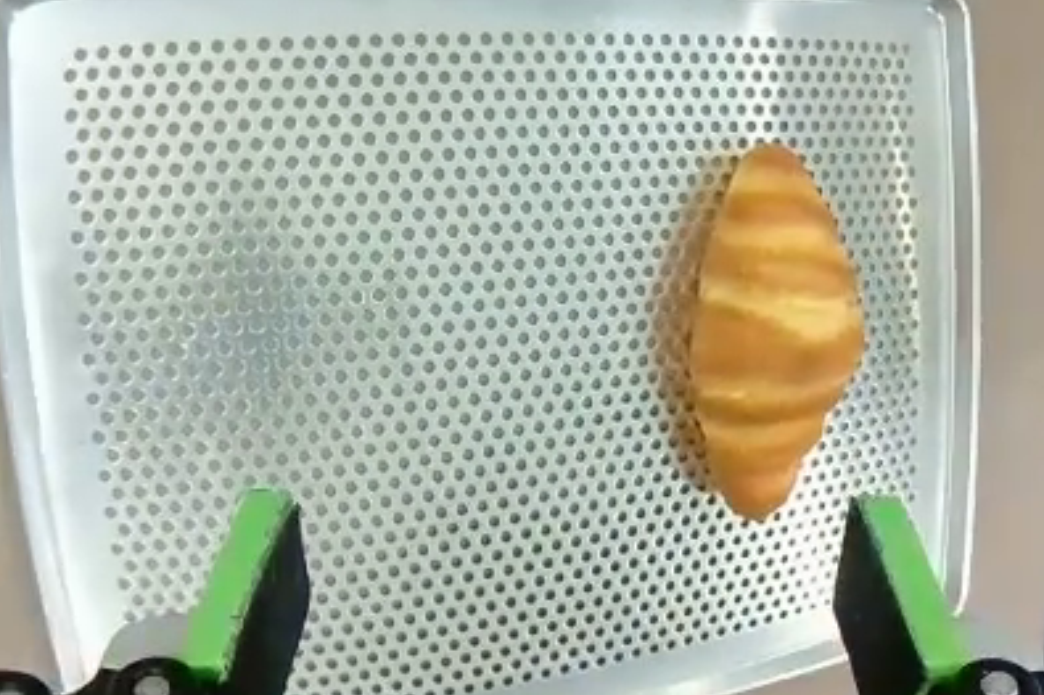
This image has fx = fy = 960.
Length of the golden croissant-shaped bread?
Roughly 5.6 in at its longest.

